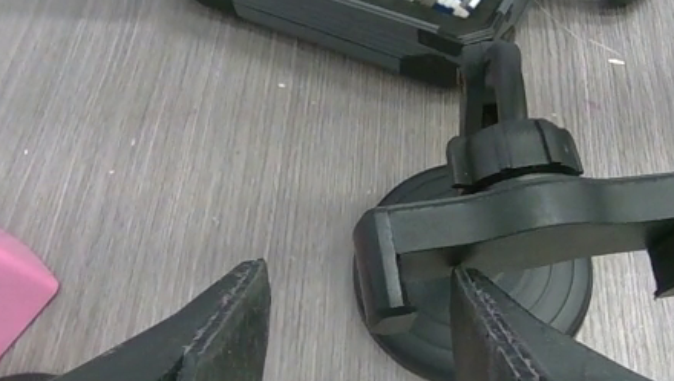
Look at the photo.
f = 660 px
Query: depth of the spot at pixel x=592, y=188
Tell me briefly.
Result: The range from the camera to the spot at pixel x=592, y=188 is 131 mm.
Query: Am I right that the spot at pixel x=57, y=118 is closer to the camera than the spot at pixel x=371, y=357, or not?
Result: no
Query: Distance of the spot at pixel x=111, y=277 from camera < 860 mm?
Result: yes
